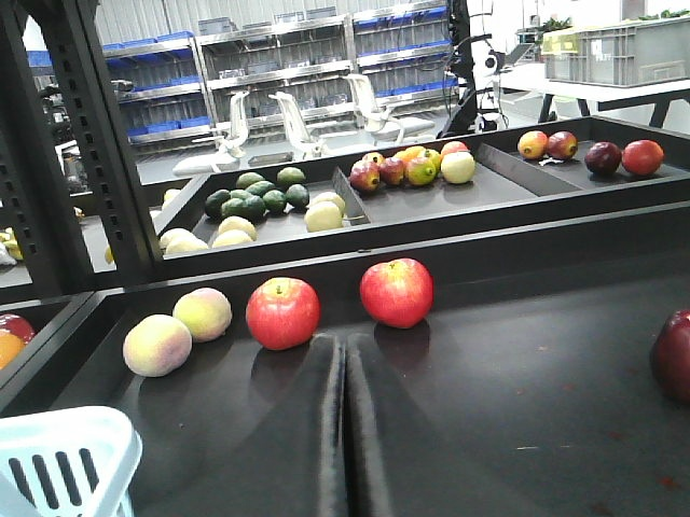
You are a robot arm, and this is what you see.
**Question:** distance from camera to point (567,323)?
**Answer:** Around 67.5 cm

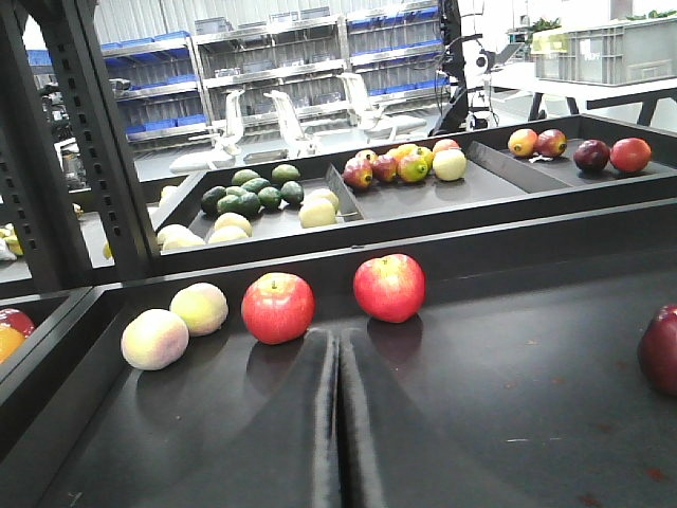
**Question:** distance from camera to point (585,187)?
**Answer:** Around 92.2 cm

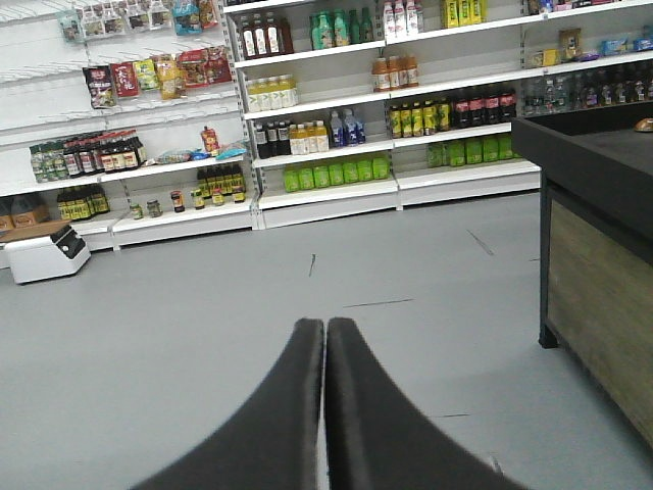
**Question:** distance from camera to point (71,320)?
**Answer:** Around 237.5 cm

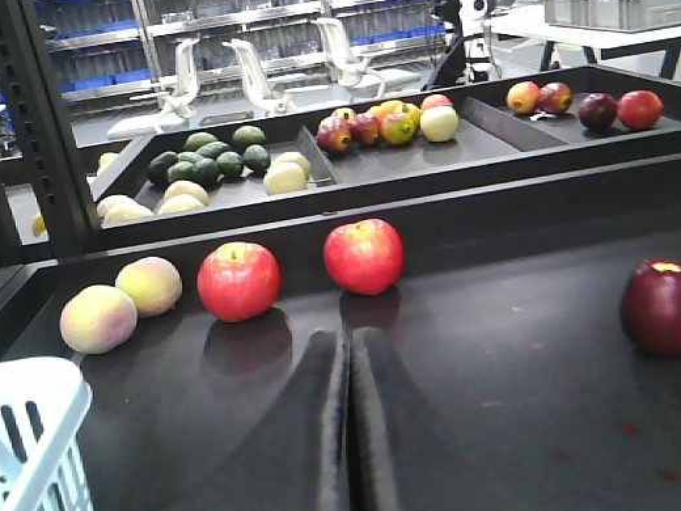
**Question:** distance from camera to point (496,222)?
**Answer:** Around 90.9 cm

